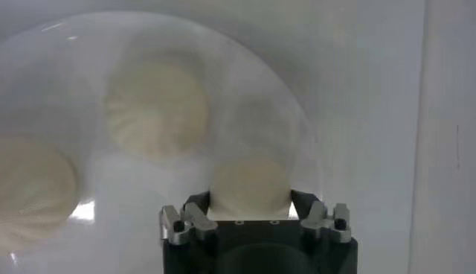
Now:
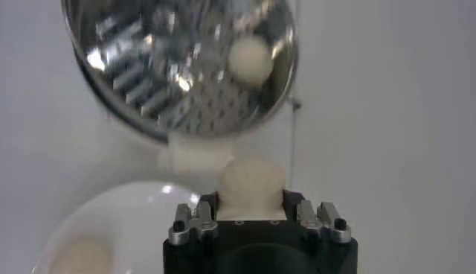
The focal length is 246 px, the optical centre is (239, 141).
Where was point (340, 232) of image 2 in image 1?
on the gripper
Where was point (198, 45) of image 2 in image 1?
out of view
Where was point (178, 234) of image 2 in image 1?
on the gripper
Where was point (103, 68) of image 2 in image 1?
out of view
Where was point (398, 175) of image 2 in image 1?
out of view
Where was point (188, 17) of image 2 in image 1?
out of view
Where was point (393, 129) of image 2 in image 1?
out of view
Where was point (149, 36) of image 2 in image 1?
out of view
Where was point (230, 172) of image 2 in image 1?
moved
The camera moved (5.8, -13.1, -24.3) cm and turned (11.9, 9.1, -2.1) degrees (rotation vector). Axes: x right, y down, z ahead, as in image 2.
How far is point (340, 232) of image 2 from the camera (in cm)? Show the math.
In image 1: it moves with the camera, so can't triangulate
Depth ≈ 15.0 cm
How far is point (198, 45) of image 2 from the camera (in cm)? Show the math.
In image 1: out of view, so can't triangulate
Depth ≈ 37.4 cm
